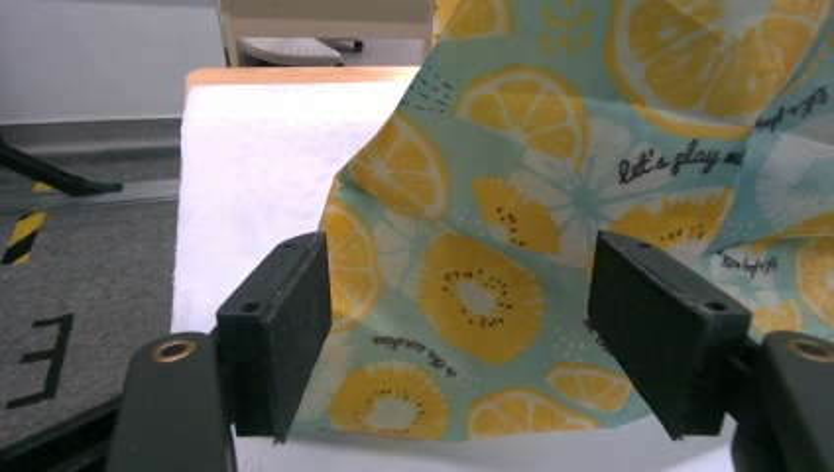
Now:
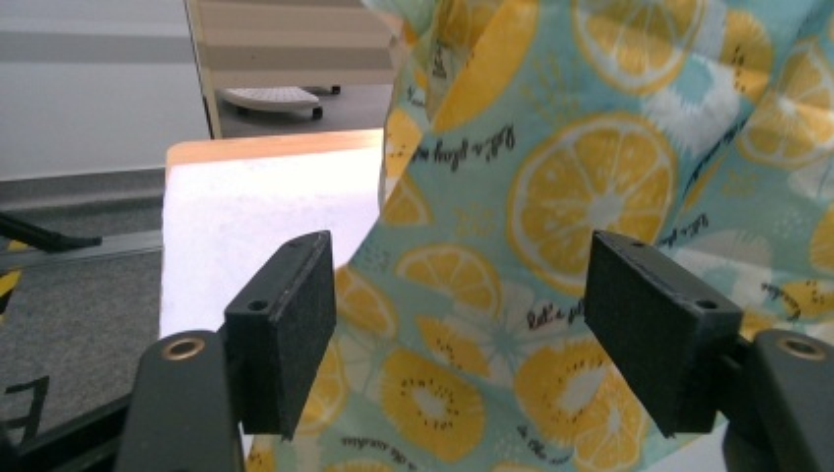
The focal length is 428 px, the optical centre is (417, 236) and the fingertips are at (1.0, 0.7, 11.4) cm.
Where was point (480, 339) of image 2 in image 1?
[554, 200]
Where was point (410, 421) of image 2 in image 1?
[451, 320]
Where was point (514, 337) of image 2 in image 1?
[598, 194]
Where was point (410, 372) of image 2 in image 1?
[455, 263]
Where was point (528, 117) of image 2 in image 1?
out of view
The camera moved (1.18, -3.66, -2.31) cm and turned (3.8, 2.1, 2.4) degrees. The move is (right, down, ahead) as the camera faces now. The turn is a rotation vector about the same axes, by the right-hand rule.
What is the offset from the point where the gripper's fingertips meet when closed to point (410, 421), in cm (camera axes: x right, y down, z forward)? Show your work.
Match in image 1: (451, 320)
Lens distortion: small
With the camera's turn undone = (451, 320) rotated by (-3.8, -2.1, -2.4) degrees = (440, 348)
Shift in y = 348 - 421 = -73 px
Pixels from centre = 348 - 236 = 112 px
Depth = (focal length * move down - pixels from centre * move ahead) / shift = (428 * (-3.66) - 112 * (-2.31)) / (-73) = (-1566.48 - (-258.72)) / (-73) = -1307.76 / (-73) = 17.9 cm
Right of the camera = (x - centre x) * depth / focal length = (410 - 417) * 17.9 / 428 = -0.3 cm
Down from the camera = (y - centre y) * depth / focal length = (421 - 236) * 17.9 / 428 = 7.7 cm
Offset = (right, down, depth) - fingertips = (-0.3, 7.7, 17.9) - (1.0, 0.7, 11.4) = (-1.3, 7.0, 6.5) cm
Between the fingers? no
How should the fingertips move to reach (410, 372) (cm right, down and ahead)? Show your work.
Match in image 1: (455, 263)
Lens distortion: small
With the camera's turn undone = (455, 263) rotated by (-3.8, -2.1, -2.4) degrees = (441, 290)
Shift in y = 290 - 372 = -82 px
Pixels from centre = 290 - 236 = 54 px
Depth = (focal length * move down - pixels from centre * move ahead) / shift = (428 * (-3.66) - 54 * (-2.31)) / (-82) = (-1566.48 - (-124.74)) / (-82) = -1441.74 / (-82) = 17.6 cm
Right of the camera = (x - centre x) * depth / focal length = (410 - 417) * 17.6 / 428 = -0.3 cm
Down from the camera = (y - centre y) * depth / focal length = (372 - 236) * 17.6 / 428 = 5.6 cm
Offset = (right, down, depth) - fingertips = (-0.3, 5.6, 17.6) - (1.0, 0.7, 11.4) = (-1.3, 4.9, 6.2) cm
Between the fingers? no
